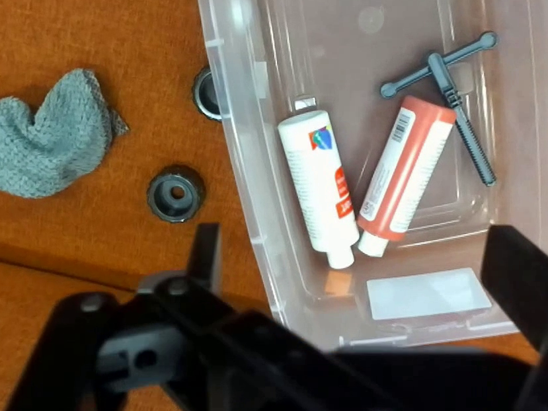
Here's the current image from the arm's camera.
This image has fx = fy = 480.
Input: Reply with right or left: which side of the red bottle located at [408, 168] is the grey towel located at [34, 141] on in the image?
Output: Left.
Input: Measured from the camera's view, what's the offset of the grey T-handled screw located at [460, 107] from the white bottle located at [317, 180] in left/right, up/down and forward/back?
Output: Right by 14.0cm, then up by 7.2cm, then back by 1.1cm.
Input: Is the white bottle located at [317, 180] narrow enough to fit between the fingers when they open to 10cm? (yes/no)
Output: Yes.
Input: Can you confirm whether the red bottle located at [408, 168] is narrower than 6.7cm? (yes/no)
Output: Yes.
